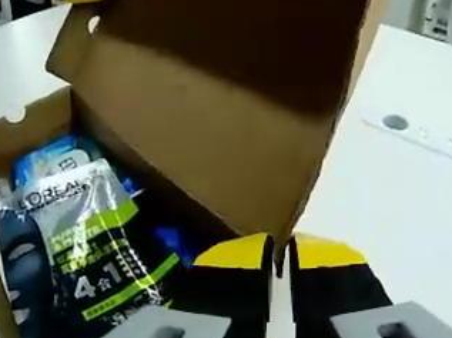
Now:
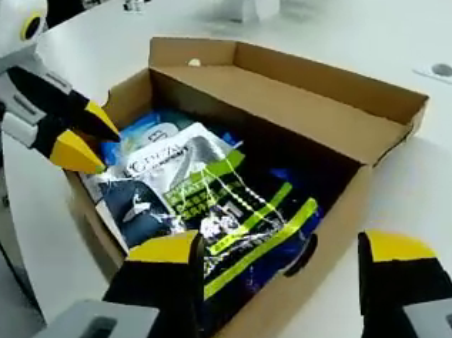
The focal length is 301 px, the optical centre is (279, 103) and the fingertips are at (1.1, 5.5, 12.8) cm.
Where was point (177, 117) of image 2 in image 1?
[90, 146]
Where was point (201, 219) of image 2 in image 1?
[79, 276]
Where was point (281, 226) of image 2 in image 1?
[160, 304]
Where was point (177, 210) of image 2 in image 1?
[57, 260]
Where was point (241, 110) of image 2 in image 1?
[140, 156]
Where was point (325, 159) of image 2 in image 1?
[215, 231]
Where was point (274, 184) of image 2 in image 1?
[160, 252]
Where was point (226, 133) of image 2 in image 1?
[127, 177]
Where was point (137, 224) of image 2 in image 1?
[20, 265]
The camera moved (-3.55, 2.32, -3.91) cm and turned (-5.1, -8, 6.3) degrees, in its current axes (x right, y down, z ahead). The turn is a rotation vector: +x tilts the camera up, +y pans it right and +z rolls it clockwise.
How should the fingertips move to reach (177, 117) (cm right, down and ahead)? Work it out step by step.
Same point in image 1: (90, 146)
Lens distortion: too large to triangulate
Depth by eye ~ 33.7 cm
Right of the camera ~ -11.9 cm
Down from the camera ~ 1.7 cm
Offset = (right, down, depth) - fingertips = (-11.9, 1.7, 33.7) - (1.1, 5.5, 12.8) = (-13.0, -3.8, 20.9) cm
Would closing now pinch that exact spot? no
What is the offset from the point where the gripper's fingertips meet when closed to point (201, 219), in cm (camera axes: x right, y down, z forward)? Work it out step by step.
Same point in image 1: (79, 276)
Lens distortion: too large to triangulate
Depth by eye ~ 19.2 cm
Right of the camera ~ -5.3 cm
Down from the camera ~ 8.0 cm
Offset = (right, down, depth) - fingertips = (-5.3, 8.0, 19.2) - (1.1, 5.5, 12.8) = (-6.4, 2.5, 6.4) cm
Would closing now pinch that exact spot? no
